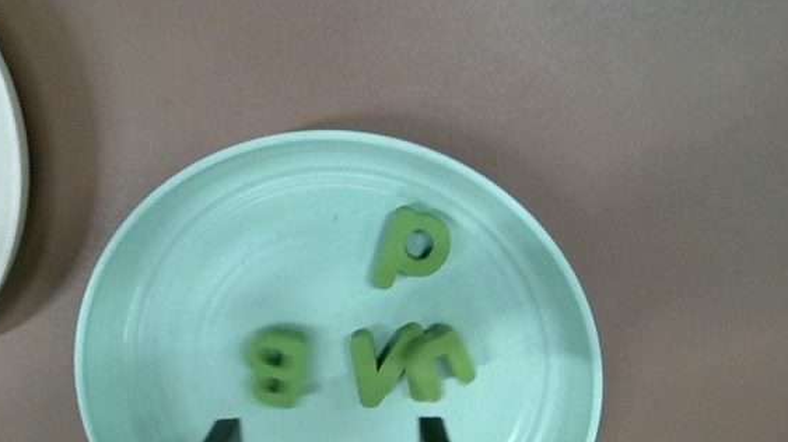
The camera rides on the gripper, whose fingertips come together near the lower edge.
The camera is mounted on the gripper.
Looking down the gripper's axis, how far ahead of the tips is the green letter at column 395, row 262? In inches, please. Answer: 1.9 in.
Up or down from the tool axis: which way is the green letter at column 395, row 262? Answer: Up.
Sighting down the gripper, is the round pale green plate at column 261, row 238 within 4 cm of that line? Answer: No.
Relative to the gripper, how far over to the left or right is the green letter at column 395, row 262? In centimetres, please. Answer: 2.3 cm to the right.
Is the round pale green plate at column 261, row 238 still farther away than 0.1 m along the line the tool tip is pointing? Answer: No.
